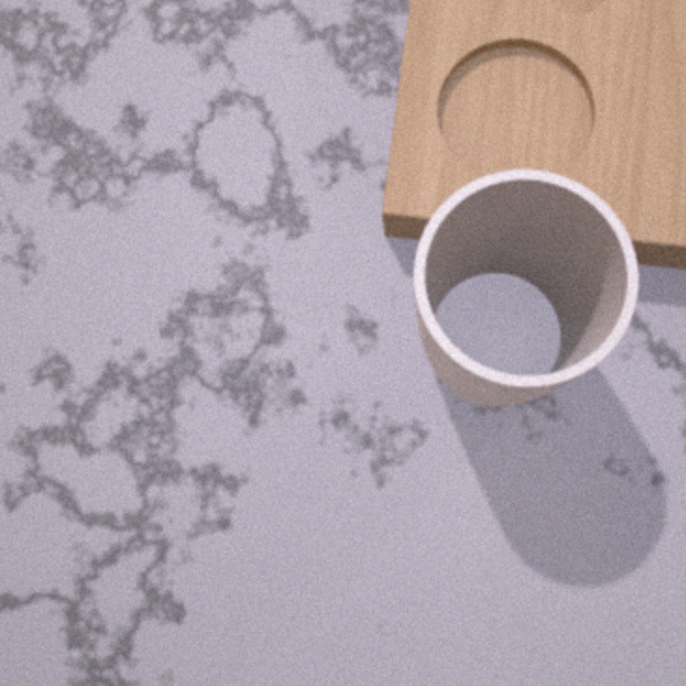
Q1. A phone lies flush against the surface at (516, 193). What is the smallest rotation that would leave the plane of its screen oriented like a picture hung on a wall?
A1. about 0 deg

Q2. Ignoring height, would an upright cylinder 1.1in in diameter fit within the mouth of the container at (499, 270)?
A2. yes

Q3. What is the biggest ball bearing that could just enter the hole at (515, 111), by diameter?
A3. about 2.0in

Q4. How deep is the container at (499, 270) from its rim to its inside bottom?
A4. about 3.2in

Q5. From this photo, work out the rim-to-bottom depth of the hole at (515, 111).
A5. about 0.2in

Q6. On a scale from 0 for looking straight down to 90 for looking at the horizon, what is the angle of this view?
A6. about 11 deg

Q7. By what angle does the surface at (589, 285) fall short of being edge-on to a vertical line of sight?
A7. about 2 deg

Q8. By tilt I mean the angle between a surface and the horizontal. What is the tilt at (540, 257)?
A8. about 87 deg

